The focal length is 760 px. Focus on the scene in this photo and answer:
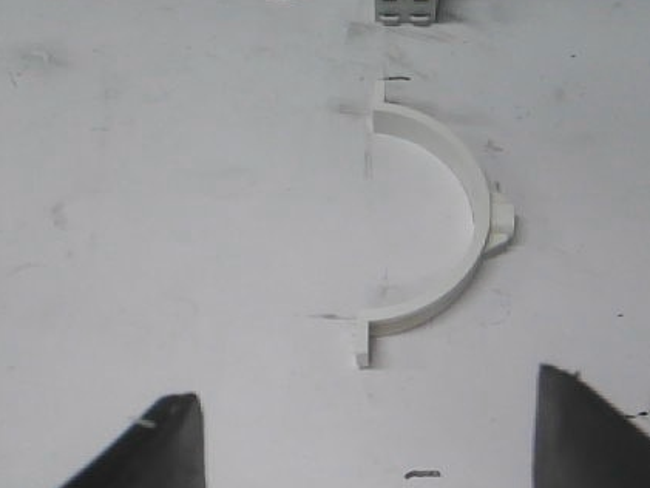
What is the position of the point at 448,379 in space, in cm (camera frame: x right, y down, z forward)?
(5.6, 6.1, 34.4)

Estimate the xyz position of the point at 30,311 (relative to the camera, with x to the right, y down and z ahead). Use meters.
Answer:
(-0.140, 0.032, 0.371)

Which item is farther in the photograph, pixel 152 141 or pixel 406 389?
pixel 152 141

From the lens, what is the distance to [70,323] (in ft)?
1.204

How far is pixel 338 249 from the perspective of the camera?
0.377 meters

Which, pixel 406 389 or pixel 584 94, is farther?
pixel 584 94

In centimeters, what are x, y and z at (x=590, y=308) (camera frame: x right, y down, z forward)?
(12.5, 3.0, 35.4)

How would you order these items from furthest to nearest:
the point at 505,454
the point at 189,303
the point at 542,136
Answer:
the point at 542,136 > the point at 189,303 > the point at 505,454

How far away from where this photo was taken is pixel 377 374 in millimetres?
347

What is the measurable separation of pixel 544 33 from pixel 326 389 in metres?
0.242

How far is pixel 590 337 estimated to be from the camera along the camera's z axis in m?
0.348

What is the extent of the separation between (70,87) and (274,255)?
0.521ft

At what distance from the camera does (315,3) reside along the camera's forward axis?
452mm

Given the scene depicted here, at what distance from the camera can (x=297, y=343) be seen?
0.357 m

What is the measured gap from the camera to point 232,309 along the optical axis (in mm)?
366

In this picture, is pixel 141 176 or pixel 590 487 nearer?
pixel 590 487

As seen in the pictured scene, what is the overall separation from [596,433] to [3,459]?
30.9cm

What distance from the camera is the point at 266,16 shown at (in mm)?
450

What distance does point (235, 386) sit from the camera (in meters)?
0.349

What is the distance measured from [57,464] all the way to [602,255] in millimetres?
268

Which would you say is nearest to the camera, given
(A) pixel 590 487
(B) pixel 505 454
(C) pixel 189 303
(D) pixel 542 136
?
(A) pixel 590 487

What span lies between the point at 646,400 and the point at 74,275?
27.3cm

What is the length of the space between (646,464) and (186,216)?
1.068ft
